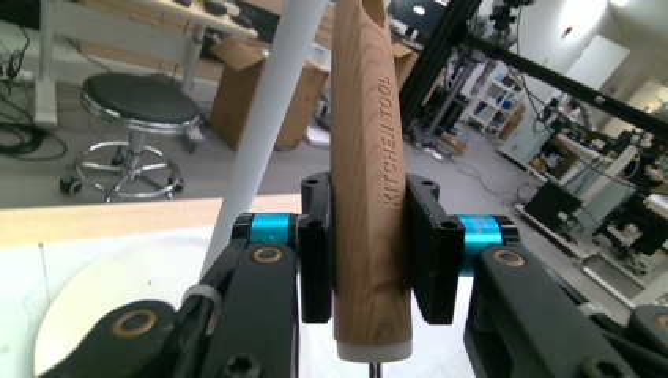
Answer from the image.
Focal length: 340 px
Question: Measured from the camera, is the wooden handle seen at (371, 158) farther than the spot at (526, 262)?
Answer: Yes.

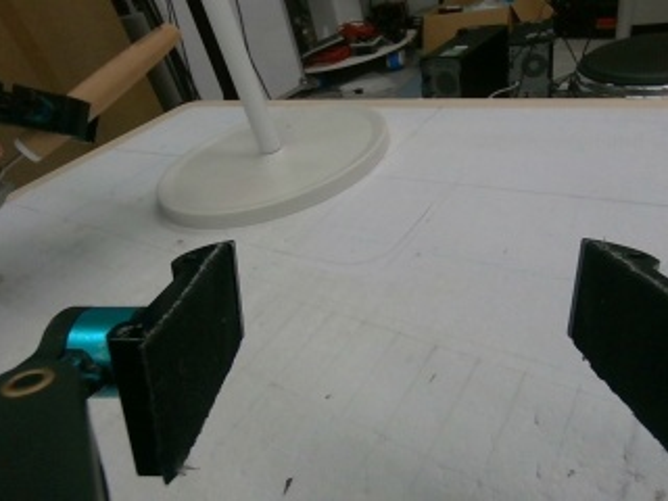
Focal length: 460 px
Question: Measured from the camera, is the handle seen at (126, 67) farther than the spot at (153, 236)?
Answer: No.

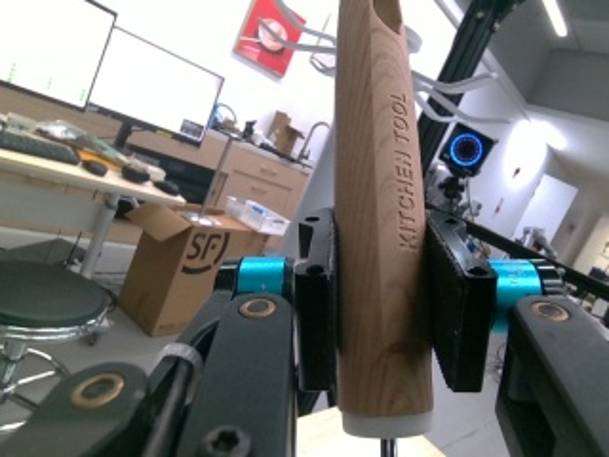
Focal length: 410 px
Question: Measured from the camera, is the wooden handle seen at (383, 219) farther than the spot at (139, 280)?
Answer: No.

